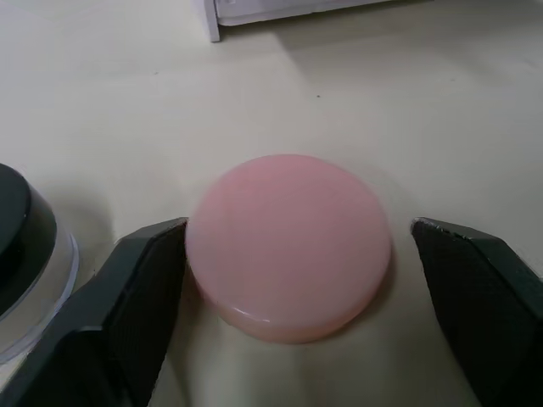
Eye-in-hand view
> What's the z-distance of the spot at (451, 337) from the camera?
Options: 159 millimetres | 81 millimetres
81 millimetres
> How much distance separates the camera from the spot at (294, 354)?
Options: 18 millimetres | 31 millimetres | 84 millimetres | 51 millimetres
84 millimetres
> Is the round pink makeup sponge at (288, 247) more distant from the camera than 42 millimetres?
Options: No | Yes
Yes
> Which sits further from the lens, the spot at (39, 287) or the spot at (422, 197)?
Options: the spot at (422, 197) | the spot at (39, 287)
the spot at (422, 197)
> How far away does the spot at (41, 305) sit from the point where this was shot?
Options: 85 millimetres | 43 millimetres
85 millimetres
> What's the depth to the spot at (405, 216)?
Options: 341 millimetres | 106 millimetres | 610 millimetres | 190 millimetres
106 millimetres
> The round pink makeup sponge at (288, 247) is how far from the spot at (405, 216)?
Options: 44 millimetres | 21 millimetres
44 millimetres
